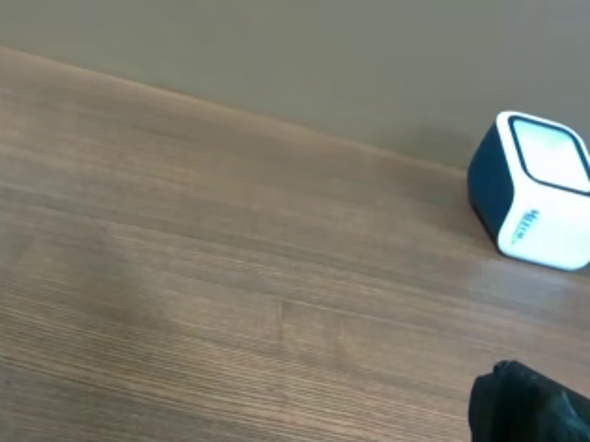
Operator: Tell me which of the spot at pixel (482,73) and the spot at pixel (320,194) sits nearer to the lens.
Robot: spot at pixel (320,194)
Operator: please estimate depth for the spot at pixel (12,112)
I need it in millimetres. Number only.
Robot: 474
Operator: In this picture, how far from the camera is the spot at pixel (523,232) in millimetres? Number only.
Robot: 542
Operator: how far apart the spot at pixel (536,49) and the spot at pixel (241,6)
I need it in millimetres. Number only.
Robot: 288
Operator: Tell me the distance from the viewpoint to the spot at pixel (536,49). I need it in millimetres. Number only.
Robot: 616
